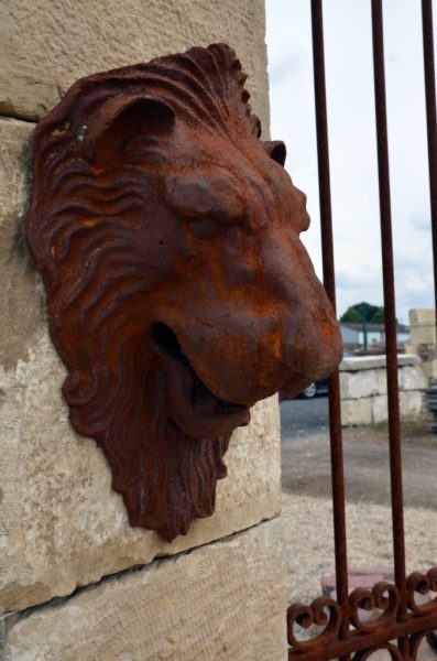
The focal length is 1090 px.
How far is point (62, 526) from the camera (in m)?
1.442
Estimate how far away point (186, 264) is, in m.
1.415
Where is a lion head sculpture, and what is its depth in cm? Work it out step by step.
Location: (172, 273)
Endpoints: (154, 62), (185, 529)
Size in pixels = √((185 − 154)² + (529 − 62)²) = 468 px
Real size ≈ 61.0 cm
Distance from the camera = focal length × real size / size in pixels = 1090 × 61.0 / 468 = 142.1 cm
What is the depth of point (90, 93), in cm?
140.5
